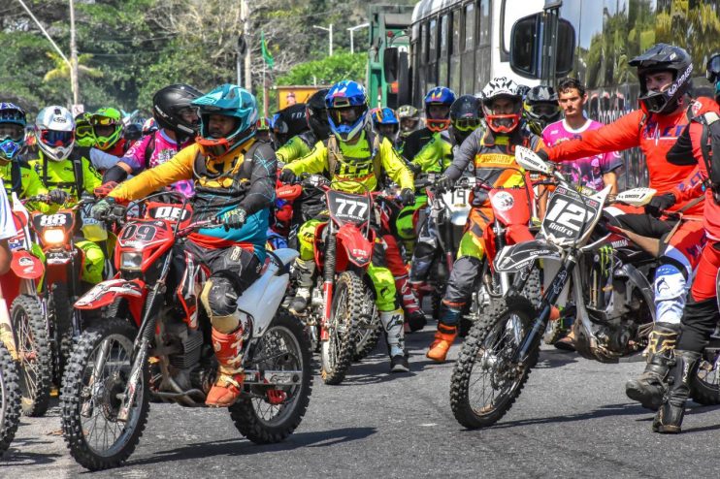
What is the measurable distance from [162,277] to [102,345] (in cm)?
61

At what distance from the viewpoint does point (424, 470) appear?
37.7 ft

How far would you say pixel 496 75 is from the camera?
29.4m

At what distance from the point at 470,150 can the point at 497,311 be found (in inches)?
208

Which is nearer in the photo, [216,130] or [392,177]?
[216,130]

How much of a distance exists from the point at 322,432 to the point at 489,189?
451cm

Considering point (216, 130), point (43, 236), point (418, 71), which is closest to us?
point (216, 130)

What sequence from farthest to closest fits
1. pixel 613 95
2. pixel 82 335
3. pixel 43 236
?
pixel 613 95 → pixel 43 236 → pixel 82 335

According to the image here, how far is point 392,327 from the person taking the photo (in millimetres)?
18179

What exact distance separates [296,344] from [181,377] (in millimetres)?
1440

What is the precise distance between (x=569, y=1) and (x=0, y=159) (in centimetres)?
889

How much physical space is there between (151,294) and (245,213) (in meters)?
0.75

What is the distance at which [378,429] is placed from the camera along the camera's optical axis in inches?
539

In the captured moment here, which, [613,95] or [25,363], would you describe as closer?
[25,363]

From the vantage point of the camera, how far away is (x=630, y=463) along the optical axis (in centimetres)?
1167

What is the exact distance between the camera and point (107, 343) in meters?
11.3

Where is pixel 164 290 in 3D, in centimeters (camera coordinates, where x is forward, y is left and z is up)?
(1175, 91, -24)

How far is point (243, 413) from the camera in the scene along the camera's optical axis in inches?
504

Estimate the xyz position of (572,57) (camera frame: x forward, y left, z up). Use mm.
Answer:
(24148, -2029, 1733)

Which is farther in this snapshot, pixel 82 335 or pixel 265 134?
pixel 265 134

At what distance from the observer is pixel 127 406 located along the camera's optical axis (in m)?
11.4

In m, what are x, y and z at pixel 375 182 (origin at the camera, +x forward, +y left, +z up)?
(18.64, -0.11, 0.42)

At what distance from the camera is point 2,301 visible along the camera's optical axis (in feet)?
38.7
